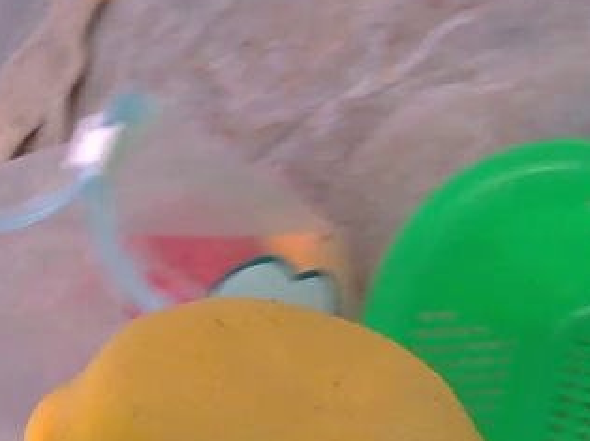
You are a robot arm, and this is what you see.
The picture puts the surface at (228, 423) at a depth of 8.5 centimeters.
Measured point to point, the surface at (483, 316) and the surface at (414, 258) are 5.2 centimeters apart.
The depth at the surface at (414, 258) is 29.0 centimeters.
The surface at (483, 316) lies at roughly 31.9 centimeters from the camera.
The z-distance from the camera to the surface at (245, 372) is 9.1 centimeters.
